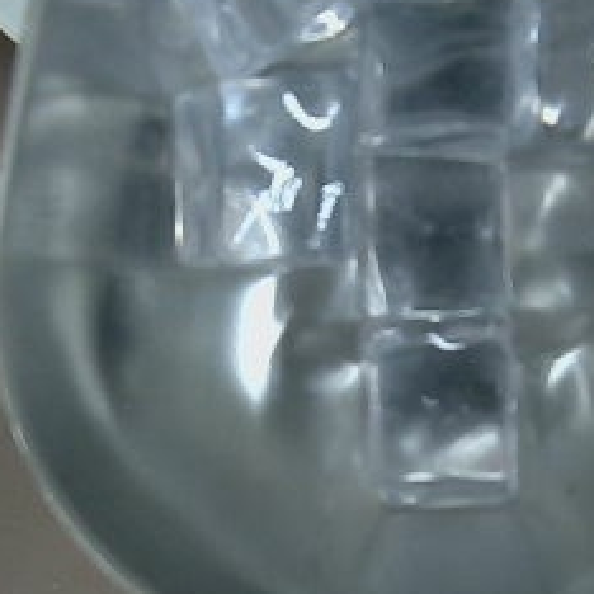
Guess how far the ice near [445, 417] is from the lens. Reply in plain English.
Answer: Depth: 9.4 centimeters.
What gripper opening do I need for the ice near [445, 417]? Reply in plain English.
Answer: Best guess: 1.2 centimeters.
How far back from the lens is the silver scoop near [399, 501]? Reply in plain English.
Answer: About 9.5 centimeters from the camera.
